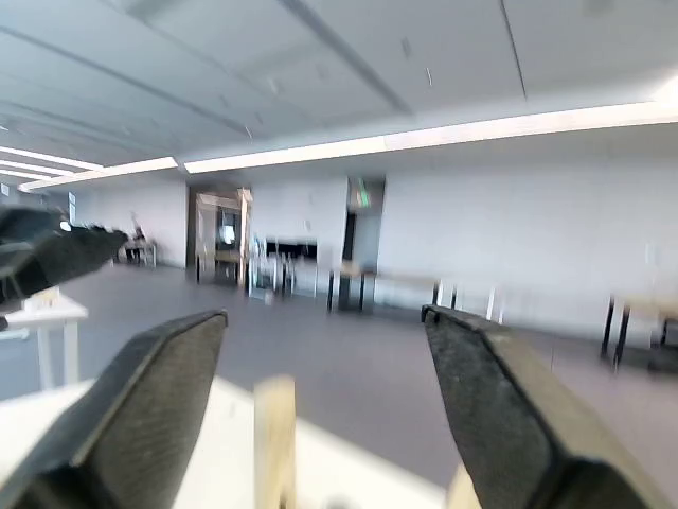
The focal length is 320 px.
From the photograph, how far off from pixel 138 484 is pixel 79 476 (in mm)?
14

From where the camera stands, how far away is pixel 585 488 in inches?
1.97

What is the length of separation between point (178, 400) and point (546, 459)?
7.2cm

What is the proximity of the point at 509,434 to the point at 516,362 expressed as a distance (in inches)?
0.54

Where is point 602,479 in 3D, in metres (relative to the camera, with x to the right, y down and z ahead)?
(0.041, 0.031, 0.049)

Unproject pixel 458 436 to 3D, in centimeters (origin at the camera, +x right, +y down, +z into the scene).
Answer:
(2.8, 3.7, 7.6)

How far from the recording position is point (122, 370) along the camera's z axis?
63mm

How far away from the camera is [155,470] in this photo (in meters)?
0.06

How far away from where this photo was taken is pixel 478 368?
0.226ft

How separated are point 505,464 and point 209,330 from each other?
0.248 feet

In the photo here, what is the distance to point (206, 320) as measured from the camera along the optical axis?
86 millimetres

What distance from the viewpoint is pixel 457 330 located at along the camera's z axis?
78mm

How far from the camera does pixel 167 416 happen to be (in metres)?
0.07

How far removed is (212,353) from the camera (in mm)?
90
